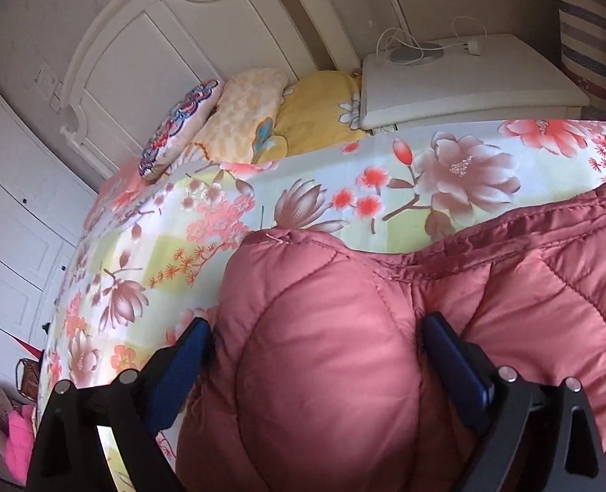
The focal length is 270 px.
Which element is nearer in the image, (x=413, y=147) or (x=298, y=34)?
(x=413, y=147)

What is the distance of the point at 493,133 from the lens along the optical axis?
0.521 feet

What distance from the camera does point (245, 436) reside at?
7.7 cm

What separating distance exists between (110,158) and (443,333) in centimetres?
162.6

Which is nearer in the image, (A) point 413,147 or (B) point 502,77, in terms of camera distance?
(A) point 413,147

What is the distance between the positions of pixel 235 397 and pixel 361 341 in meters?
0.05

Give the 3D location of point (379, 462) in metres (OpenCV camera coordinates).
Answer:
(0.023, 0.070, 0.064)

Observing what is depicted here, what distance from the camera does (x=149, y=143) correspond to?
70.3 centimetres

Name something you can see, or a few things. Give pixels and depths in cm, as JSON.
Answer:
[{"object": "white headboard", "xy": [177, 31], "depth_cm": 61.4}, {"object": "white nightstand", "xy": [467, 80], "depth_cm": 41.6}, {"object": "floral bedspread", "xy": [238, 203], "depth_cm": 25.3}]

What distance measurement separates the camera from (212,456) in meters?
0.07

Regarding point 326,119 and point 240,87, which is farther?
point 240,87

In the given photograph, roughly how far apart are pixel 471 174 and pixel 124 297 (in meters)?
0.31

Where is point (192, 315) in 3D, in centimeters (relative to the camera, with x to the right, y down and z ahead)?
(-9.2, 5.8, 20.7)

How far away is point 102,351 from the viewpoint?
197 mm

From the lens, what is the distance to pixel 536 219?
0.309 ft

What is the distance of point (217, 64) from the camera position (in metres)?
0.73

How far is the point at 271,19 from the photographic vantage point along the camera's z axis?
0.58 meters
